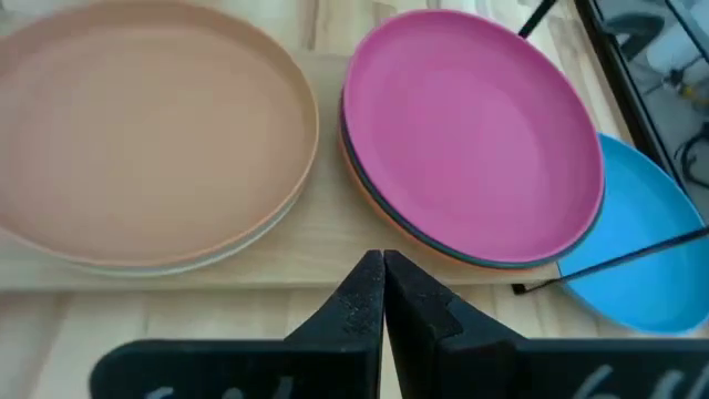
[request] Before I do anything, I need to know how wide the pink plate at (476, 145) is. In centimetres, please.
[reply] 19.2
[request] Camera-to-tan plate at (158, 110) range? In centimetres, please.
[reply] 24.1
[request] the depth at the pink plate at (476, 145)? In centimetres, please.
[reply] 26.2
